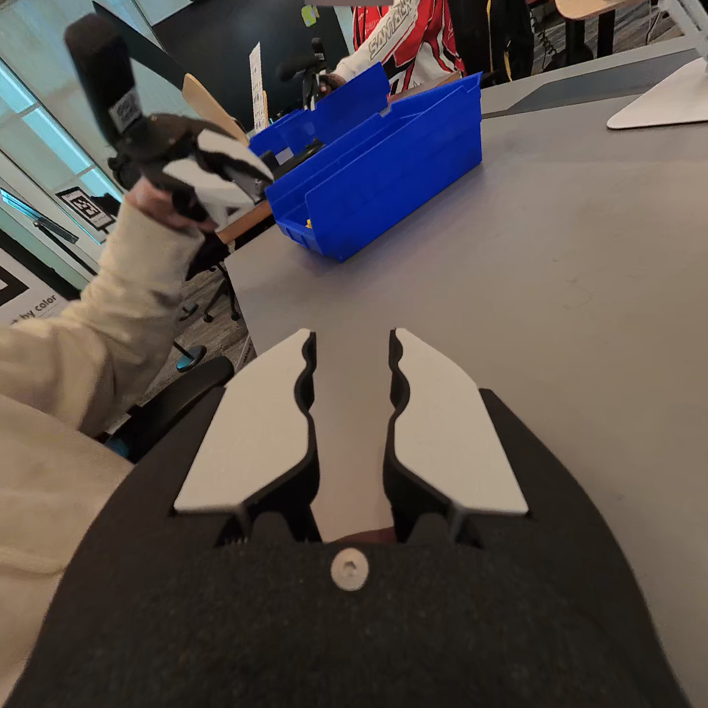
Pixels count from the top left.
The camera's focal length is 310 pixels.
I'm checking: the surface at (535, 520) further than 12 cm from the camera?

No

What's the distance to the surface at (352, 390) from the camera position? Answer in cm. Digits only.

25.7

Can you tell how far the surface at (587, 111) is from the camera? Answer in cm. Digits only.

42.3

